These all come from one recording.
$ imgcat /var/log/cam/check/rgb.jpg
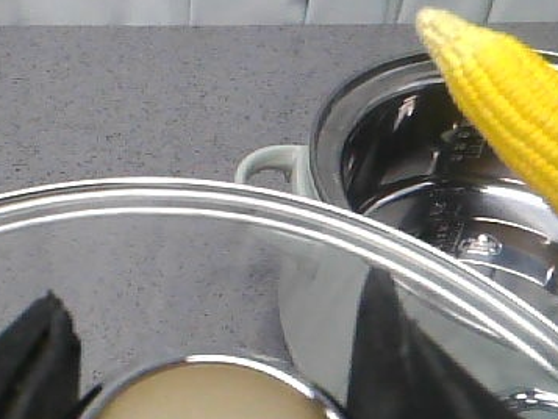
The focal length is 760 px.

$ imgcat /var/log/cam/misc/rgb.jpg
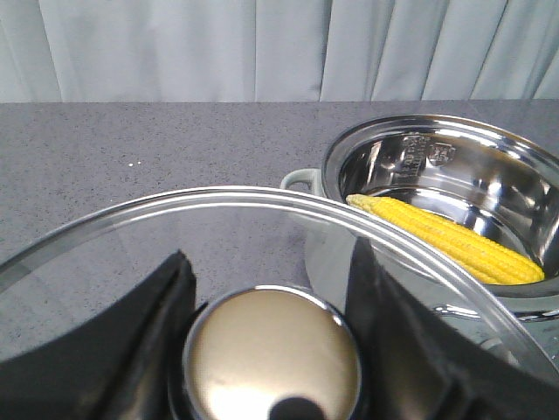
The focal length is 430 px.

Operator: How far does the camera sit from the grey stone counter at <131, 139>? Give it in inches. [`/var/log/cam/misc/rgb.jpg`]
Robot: Around 25.4 in.
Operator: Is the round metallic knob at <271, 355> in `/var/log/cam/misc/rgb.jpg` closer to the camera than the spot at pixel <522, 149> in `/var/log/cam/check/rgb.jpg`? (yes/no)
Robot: Yes.
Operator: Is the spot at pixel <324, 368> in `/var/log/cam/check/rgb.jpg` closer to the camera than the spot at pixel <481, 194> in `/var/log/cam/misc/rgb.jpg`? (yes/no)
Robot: Yes.
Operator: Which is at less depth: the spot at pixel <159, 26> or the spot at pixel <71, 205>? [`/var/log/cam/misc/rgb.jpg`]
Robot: The spot at pixel <71, 205>.
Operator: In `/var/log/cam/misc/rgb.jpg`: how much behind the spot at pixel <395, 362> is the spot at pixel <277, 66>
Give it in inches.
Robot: Around 24.6 in.
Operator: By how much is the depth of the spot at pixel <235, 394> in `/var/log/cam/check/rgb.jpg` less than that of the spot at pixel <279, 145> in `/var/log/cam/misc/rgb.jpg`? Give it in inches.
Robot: 21.6 in.
